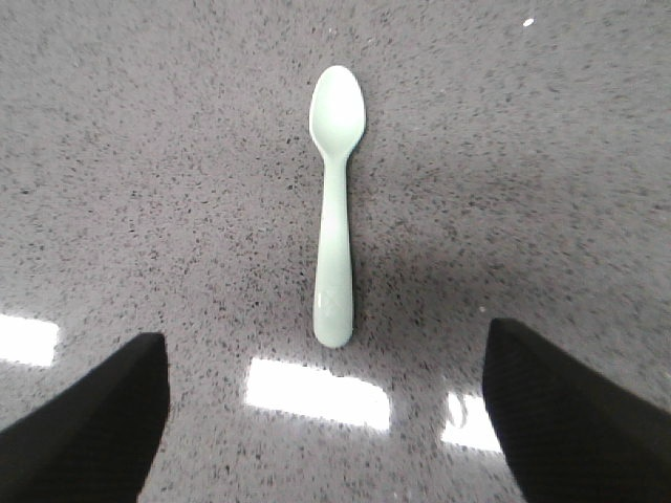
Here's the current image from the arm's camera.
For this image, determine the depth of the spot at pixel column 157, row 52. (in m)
0.337 metres
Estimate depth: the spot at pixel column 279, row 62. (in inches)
12.7 inches
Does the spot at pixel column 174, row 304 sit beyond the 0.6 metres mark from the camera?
no
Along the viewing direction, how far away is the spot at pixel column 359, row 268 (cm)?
29.3 centimetres
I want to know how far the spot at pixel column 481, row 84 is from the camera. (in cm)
30.0 centimetres
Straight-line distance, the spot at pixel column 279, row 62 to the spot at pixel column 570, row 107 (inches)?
6.8 inches
